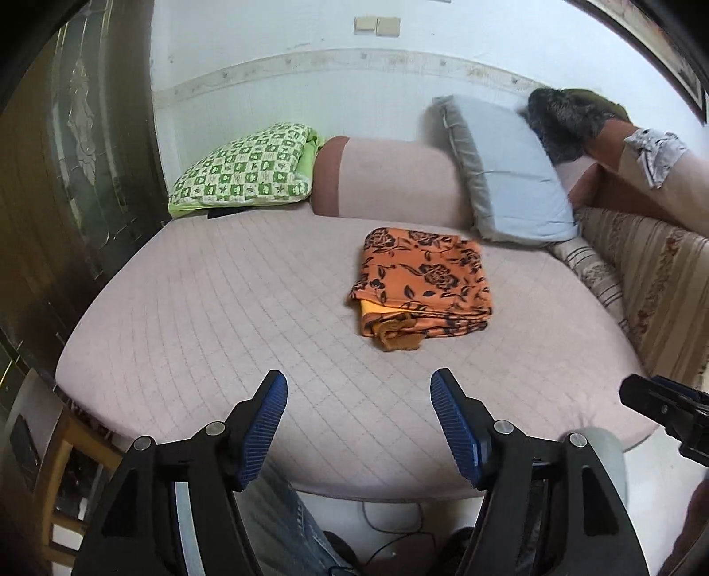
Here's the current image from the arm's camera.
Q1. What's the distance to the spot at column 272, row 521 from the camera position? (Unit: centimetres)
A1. 21.3 centimetres

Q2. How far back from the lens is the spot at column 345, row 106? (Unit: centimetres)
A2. 87.6 centimetres

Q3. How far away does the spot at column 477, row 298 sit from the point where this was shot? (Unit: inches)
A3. 18.5 inches

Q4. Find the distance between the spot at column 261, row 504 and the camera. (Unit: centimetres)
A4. 22.2 centimetres

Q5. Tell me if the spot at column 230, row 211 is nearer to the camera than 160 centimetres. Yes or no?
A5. yes

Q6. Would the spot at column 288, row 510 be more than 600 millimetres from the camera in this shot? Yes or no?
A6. no

